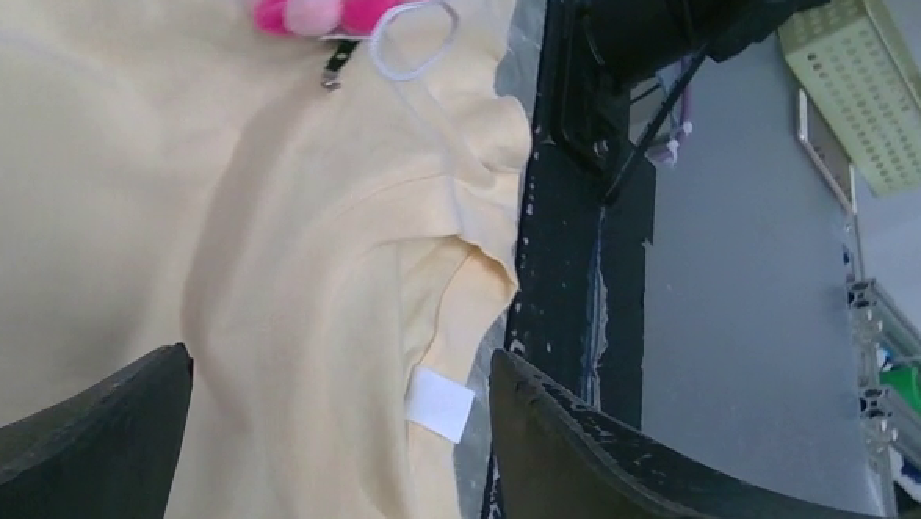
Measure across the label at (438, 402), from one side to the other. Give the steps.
Physical size ≈ 2.5 cm
Opposite edges: (427, 428), (450, 379)
Apparent size = √((450 - 427)² + (428 - 379)²) = 54 px
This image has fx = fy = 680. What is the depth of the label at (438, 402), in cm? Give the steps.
Depth = focal length · physical size / apparent size = 680 · 2.5 / 54 = 31.5 cm
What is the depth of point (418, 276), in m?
0.31
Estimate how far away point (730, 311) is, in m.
0.52
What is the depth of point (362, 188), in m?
0.30
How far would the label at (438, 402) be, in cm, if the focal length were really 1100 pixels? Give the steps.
Depth = focal length · physical size / apparent size = 1100 · 2.5 / 54 = 50.9 cm
